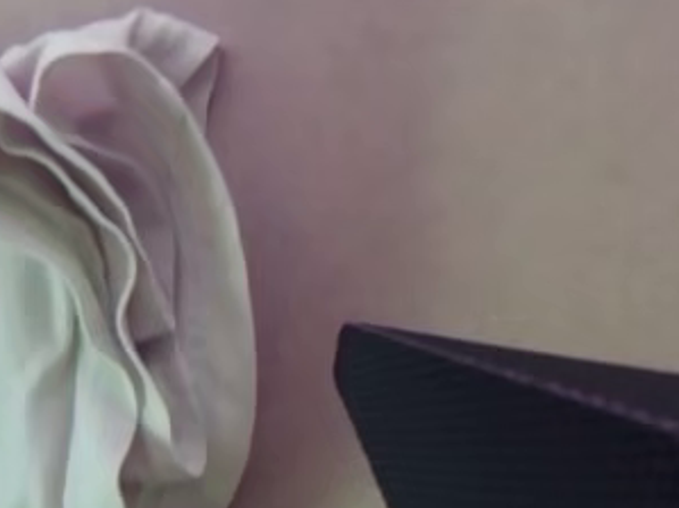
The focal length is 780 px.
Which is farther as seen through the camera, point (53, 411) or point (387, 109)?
point (387, 109)

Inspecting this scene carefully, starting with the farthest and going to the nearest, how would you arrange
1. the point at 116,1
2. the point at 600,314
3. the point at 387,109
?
1. the point at 116,1
2. the point at 387,109
3. the point at 600,314

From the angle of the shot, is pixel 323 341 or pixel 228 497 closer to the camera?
pixel 228 497

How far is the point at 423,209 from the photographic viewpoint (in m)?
0.228

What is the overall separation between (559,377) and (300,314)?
16.3cm

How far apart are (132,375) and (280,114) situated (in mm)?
97

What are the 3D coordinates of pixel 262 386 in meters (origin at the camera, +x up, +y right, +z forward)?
(-0.040, -0.022, 0.233)

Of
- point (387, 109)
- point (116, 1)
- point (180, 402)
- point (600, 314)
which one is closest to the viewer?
point (180, 402)

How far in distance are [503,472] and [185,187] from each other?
0.402 ft

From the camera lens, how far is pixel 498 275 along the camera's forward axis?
221 millimetres

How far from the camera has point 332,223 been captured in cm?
23.3

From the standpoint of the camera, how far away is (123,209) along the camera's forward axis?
0.174 meters

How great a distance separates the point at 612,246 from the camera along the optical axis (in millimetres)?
214

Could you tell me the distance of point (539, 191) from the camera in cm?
22.0

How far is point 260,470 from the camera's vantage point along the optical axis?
0.230 metres

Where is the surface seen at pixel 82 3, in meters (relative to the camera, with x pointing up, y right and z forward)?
(0.092, -0.091, 0.262)

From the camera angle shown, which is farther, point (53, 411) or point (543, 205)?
point (543, 205)

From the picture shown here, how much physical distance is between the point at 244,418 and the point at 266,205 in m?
0.069

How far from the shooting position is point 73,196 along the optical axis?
17.1cm

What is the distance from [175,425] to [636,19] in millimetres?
173

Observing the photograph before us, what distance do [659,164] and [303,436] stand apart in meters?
0.129

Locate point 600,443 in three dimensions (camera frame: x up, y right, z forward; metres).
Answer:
(-0.016, 0.023, 0.064)

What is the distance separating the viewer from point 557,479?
70 millimetres
